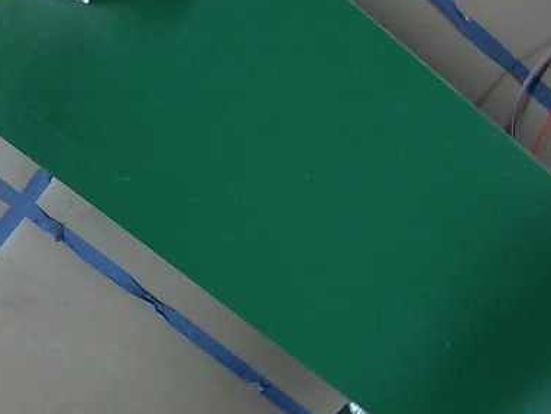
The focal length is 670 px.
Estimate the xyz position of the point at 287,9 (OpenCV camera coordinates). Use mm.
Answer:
(5, -88, 296)

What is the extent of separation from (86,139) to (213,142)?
0.058 meters

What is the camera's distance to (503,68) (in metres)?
0.372

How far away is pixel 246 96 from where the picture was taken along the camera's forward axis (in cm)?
30.4

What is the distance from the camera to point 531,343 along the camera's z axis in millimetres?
332

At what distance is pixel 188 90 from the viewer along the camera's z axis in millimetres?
303

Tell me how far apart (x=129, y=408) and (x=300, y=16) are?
0.261 meters

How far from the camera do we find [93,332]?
1.327ft

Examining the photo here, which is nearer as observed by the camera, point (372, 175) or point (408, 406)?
point (372, 175)

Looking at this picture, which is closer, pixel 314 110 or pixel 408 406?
pixel 314 110

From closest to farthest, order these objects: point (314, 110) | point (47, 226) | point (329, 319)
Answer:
point (314, 110), point (329, 319), point (47, 226)

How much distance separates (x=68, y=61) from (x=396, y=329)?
20.0 cm

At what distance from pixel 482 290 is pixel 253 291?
111 millimetres

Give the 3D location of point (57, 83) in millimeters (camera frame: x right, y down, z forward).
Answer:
(-99, -56, 301)

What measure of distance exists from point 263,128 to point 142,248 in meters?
0.128

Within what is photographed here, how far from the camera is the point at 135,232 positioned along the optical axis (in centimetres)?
31.6

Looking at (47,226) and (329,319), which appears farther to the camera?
(47,226)

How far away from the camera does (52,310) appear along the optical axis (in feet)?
1.316

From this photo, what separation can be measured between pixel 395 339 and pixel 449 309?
0.030m

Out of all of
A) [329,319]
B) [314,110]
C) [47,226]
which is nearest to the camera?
[314,110]

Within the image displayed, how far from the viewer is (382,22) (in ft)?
1.198

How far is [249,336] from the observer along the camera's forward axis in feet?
1.333

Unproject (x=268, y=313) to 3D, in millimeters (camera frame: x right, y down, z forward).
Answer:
(-4, 52, 326)
